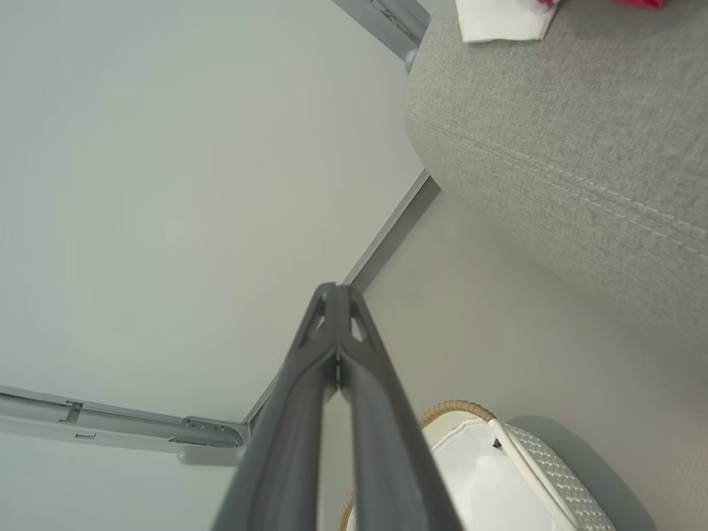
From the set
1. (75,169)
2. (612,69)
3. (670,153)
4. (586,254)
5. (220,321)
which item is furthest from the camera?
(220,321)

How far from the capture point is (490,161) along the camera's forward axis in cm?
26.7

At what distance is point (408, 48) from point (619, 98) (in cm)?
54.3

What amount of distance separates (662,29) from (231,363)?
0.92m

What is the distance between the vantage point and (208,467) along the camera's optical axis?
0.84m

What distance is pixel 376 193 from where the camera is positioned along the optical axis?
760 millimetres

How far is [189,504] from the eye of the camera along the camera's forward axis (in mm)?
736

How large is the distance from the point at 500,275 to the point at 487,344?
120 millimetres

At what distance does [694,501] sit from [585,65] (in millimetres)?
418

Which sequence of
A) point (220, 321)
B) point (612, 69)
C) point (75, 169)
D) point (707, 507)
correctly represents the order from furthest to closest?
point (220, 321) → point (75, 169) → point (707, 507) → point (612, 69)

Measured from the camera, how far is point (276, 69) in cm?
59.6

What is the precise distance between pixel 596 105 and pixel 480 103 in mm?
92

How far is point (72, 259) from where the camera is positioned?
2.099 feet

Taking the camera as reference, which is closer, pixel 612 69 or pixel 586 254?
pixel 612 69

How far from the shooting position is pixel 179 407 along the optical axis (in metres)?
0.92

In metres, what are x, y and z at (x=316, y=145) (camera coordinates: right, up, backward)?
(-0.071, 0.220, -0.676)

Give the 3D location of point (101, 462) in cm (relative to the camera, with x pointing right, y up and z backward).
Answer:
(-54.4, -42.3, -69.7)

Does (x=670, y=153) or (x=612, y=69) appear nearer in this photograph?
(x=670, y=153)

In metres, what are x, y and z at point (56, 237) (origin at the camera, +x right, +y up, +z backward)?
(-0.540, 0.054, -0.611)

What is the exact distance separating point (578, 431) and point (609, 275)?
0.34 metres

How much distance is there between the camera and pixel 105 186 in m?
0.60

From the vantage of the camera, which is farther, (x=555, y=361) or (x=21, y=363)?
(x=21, y=363)

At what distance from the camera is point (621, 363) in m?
0.44
